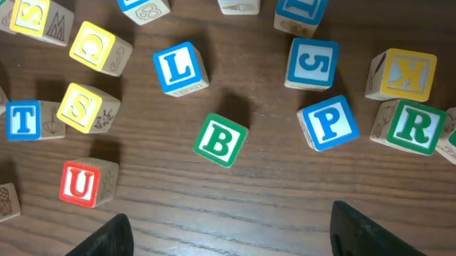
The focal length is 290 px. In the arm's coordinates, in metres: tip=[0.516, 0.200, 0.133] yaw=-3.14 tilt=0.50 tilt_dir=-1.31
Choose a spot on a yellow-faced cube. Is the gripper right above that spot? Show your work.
Yellow-faced cube: pixel (402, 69)
Where the gripper would land: (246, 179)
Gap right in the picture ≈ 0.102 m
Gap up in the picture ≈ 0.078 m
Picture right, in the arm's axes = (cos(yaw), sin(yaw)) = (cos(-3.14), sin(-3.14)) = (-1.000, -0.002)
Picture up, in the arm's axes = (-sin(yaw), cos(yaw)) = (0.002, -1.000)
Move = gap right × picture right + gap up × picture up = 0.102 × (-1.000, -0.002) + 0.078 × (0.002, -1.000) = (-0.102, -0.078) m
New position = tip + move = (0.516, 0.200) + (-0.102, -0.078) = (0.414, 0.122) m
Length of the move = √((-0.102)² + (-0.078)²) = 0.128 m
Lined up (within 0.02 m)? 0.128 ≥ 0.02, so no
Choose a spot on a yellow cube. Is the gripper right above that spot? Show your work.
Yellow cube: pixel (88, 109)
Where the gripper would land: (246, 179)
Gap right in the picture ≈ -0.117 m
Gap up in the picture ≈ 0.053 m
Picture right, in the arm's axes = (cos(yaw), sin(yaw)) = (cos(-3.14), sin(-3.14)) = (-1.000, -0.002)
Picture up, in the arm's axes = (-sin(yaw), cos(yaw)) = (0.002, -1.000)
Move = gap right × picture right + gap up × picture up = -0.117 × (-1.000, -0.002) + 0.053 × (0.002, -1.000) = (0.117, -0.053) m
New position = tip + move = (0.516, 0.200) + (0.117, -0.053) = (0.633, 0.147) m
Length of the move = √(0.117² + (-0.053)²) = 0.128 m
Lined up (within 0.02 m)? 0.128 ≥ 0.02, so no
